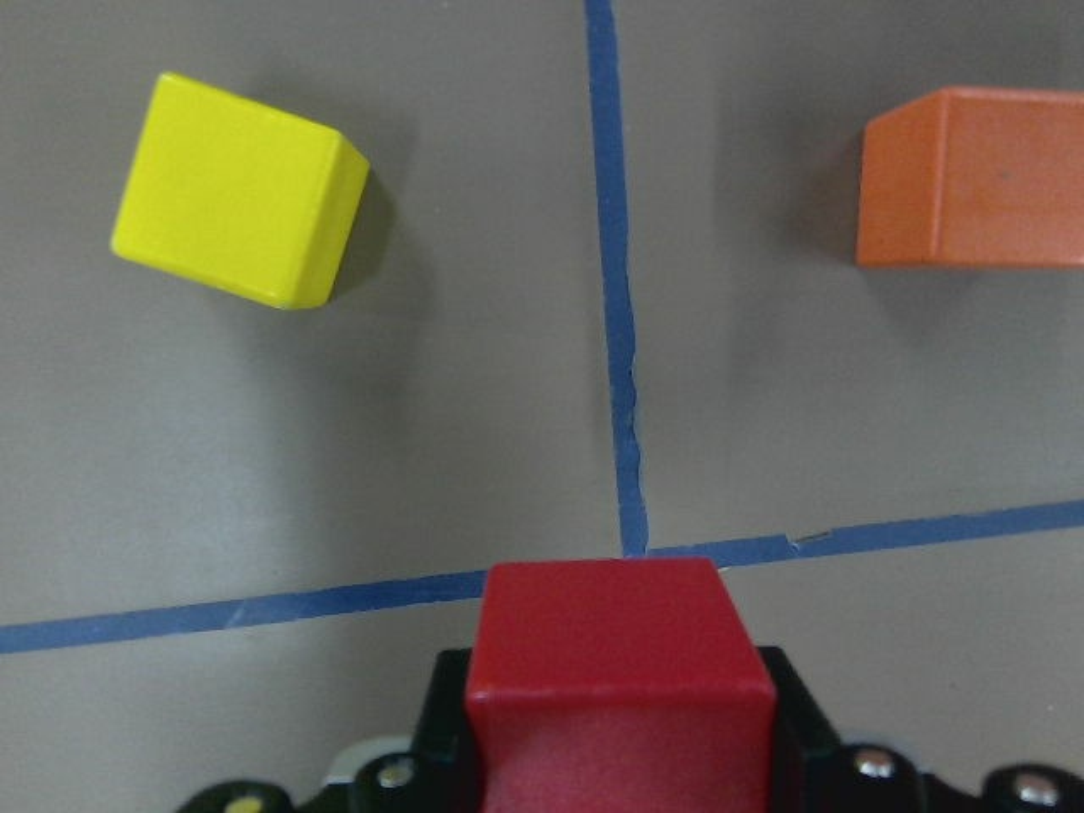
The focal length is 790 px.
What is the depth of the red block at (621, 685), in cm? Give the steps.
Actual span ≈ 5.0 cm
Opposite edges: (468, 685), (771, 685)
Span in the image = 771 - 468 = 303 px
Depth = focal length * actual span / span in the image = 790 * 5.0 / 303 = 13.0 cm
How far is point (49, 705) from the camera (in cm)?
27.3
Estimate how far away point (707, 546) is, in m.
0.278
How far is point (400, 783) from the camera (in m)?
0.108
